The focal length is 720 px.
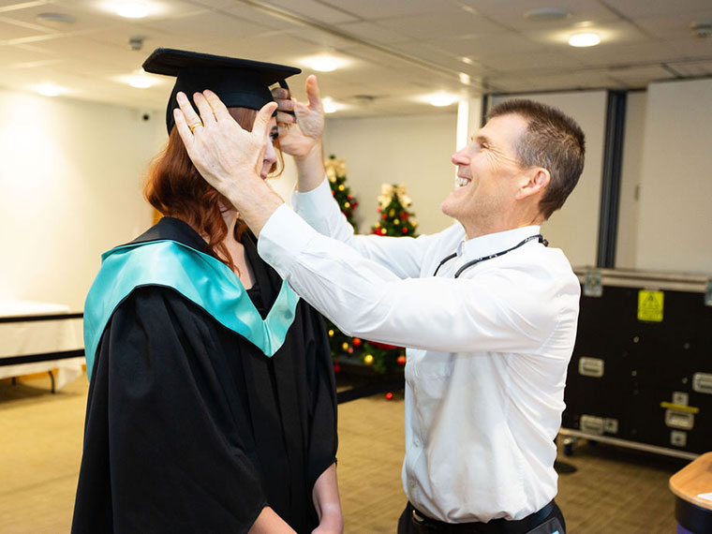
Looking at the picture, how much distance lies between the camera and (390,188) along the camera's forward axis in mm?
7734

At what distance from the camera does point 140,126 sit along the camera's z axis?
8703 mm

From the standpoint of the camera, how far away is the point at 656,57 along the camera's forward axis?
520 centimetres

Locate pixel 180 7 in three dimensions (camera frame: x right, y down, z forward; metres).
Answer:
(-1.03, -1.52, 4.21)

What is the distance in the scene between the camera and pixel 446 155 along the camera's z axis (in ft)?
27.0

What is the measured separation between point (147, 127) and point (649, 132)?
18.8 feet

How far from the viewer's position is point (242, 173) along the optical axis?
1337 mm

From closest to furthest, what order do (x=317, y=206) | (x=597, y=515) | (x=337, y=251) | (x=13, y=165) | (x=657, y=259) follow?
1. (x=337, y=251)
2. (x=317, y=206)
3. (x=597, y=515)
4. (x=657, y=259)
5. (x=13, y=165)

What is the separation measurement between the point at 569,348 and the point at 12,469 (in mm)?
4452

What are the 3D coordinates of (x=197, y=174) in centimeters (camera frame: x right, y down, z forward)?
(-36, -21, 162)

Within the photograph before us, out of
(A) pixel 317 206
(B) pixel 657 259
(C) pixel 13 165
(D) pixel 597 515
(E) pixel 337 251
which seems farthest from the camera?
(C) pixel 13 165

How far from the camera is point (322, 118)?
1.86 metres

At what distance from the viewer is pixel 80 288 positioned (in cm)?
824

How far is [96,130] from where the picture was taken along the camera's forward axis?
825 cm

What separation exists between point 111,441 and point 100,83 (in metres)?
6.14

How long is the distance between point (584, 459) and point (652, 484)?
589mm

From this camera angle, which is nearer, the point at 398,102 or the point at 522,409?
the point at 522,409

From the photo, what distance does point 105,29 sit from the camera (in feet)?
15.6

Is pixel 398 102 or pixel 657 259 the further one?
pixel 398 102

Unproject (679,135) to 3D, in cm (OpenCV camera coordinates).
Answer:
(268, -109, 596)

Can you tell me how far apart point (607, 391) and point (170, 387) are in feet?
15.0

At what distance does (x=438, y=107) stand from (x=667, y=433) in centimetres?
416

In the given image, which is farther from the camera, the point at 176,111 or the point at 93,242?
the point at 93,242
